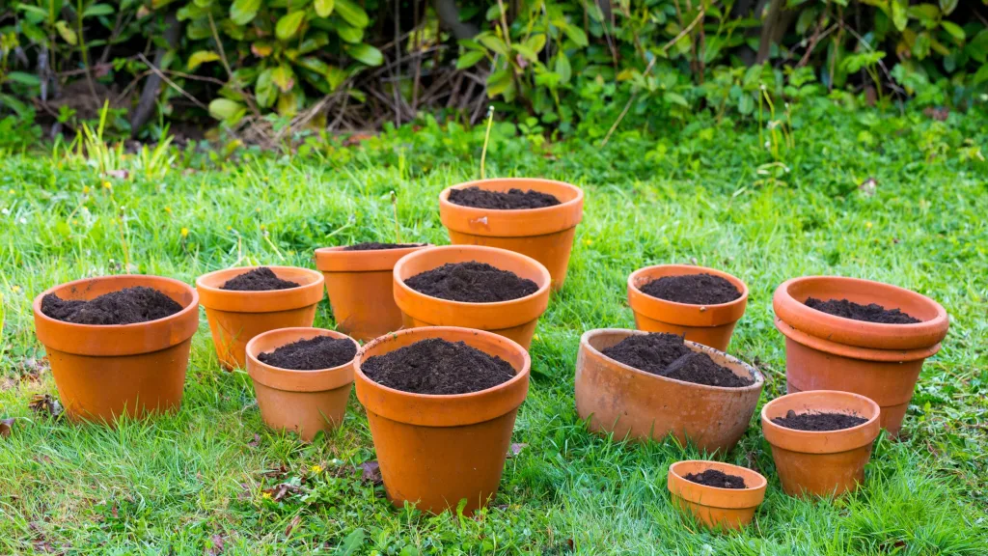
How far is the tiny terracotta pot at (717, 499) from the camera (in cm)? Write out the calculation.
Endpoints: (667, 478), (764, 498)
Real size ≈ 25.2 cm
Apparent size = √((764 − 667)² + (498 − 478)²) = 99 px
Focal length ≈ 870 px
Depth = focal length × real size / apparent size = 870 × 25.2 / 99 = 221.5 cm
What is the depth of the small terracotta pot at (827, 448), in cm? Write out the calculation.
Endpoints: (762, 428), (880, 428)
Real size ≈ 32.2 cm
Apparent size = 880 − 762 = 118 px
Depth = focal length × real size / apparent size = 870 × 32.2 / 118 = 237.4 cm
